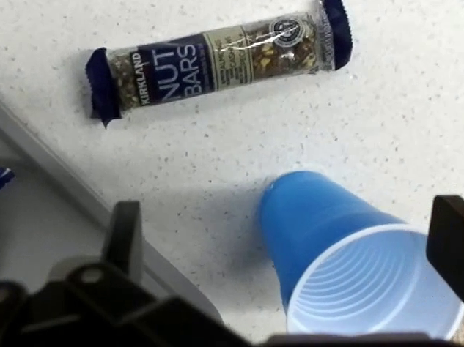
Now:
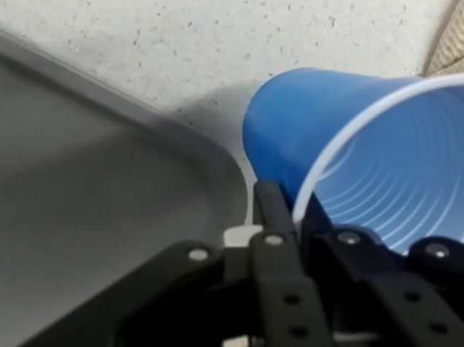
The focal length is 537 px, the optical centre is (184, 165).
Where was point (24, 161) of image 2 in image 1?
[56, 277]
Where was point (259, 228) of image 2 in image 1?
on the gripper
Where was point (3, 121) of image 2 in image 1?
[52, 243]
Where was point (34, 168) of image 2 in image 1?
hidden
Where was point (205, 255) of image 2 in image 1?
on the gripper
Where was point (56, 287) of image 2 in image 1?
out of view
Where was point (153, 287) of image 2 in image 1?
on the gripper
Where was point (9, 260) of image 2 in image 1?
out of view
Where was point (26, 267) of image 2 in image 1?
out of view
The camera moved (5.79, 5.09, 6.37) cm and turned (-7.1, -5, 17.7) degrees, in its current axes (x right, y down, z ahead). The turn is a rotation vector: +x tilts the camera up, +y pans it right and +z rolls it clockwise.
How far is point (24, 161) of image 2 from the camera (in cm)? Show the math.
In image 1: (56, 277)
Lens distortion: small
Without the rotation = (56, 277) rotated by (7.1, 5, -17.7) degrees = (135, 234)
Disparity in x = 135 - 24 = 111 px
Pixels from centre = 135 - 184 = -49 px
Depth = (focal length * move right - pixels from centre * move ahead) / disparity = (537 * 5.79 - (-49) * 6.37) / 111 = (3109.23 - (-312.13)) / 111 = 3421.36 / 111 = 30.8 cm
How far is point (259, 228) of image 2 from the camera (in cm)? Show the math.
In image 1: it moves with the camera, so can't triangulate
Depth by eye: about 14.0 cm
